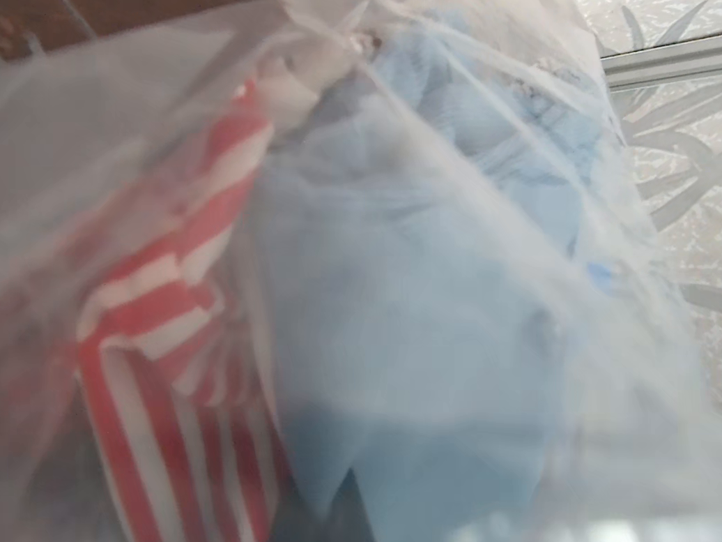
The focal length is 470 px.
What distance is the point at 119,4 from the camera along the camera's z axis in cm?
10.1

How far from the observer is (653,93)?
59.6 cm

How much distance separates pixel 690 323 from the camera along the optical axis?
0.572m

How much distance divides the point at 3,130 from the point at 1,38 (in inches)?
0.67

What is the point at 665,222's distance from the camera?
58.8 cm

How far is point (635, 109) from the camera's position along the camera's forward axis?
23.84 inches

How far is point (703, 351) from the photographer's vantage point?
56.6 centimetres

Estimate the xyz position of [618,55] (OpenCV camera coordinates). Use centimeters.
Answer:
(31.5, -25.2, 59.1)

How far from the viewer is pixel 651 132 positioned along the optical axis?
0.597 m

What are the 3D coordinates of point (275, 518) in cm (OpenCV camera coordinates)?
(-1.5, 3.8, 8.1)

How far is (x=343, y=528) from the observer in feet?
0.261

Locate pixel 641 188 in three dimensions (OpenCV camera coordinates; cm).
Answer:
(33.9, -9.7, 60.1)

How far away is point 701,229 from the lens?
571 millimetres
